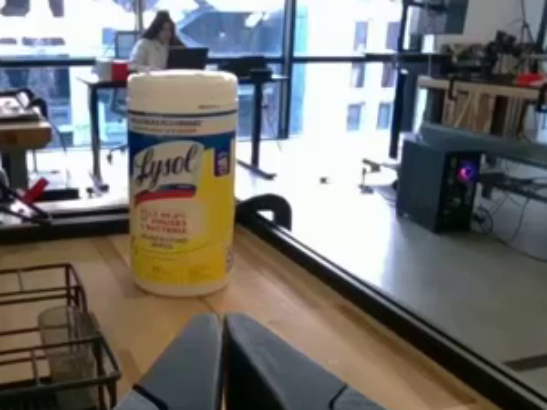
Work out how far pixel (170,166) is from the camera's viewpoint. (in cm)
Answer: ~54.0 centimetres
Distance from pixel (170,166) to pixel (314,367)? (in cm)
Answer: ~47.0 centimetres
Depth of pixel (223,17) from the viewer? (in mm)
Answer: ~4752 millimetres
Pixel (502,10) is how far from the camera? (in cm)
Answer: ~434.6 centimetres
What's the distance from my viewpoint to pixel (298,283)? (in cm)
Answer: ~63.3 centimetres
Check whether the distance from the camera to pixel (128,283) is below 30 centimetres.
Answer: No
